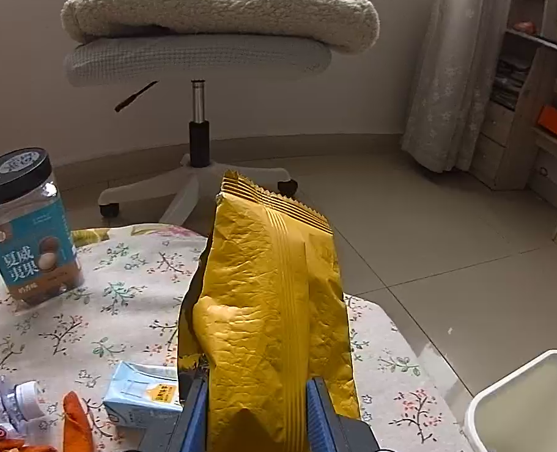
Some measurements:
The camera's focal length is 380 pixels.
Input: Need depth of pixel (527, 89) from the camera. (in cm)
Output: 122.2 centimeters
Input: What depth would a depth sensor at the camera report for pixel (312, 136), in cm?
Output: 144.9 centimeters
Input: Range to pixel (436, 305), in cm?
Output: 81.0 centimeters
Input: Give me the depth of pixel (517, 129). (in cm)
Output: 132.1 centimeters
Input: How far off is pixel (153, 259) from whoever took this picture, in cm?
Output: 44.1 centimeters
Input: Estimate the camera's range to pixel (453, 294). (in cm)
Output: 84.8 centimeters
